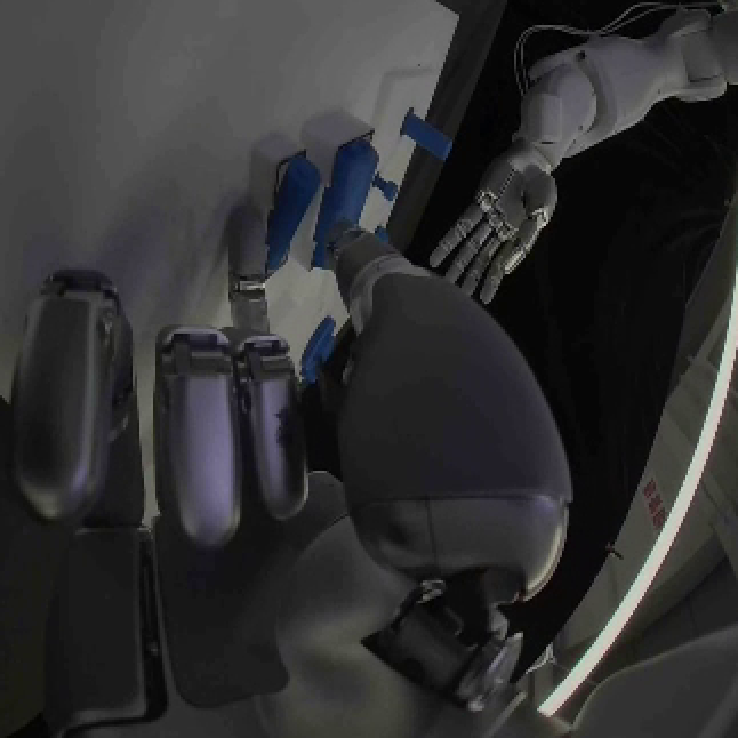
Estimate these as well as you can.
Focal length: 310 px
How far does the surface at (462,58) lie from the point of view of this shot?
I'd estimate 32.8 centimetres.

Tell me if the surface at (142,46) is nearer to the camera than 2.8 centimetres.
No

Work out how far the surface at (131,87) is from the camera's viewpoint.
The surface at (131,87) sits about 4.7 centimetres away.

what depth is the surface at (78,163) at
About 4.5 centimetres.

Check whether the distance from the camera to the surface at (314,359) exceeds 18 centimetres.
Yes

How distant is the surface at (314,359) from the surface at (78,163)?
33.0 centimetres

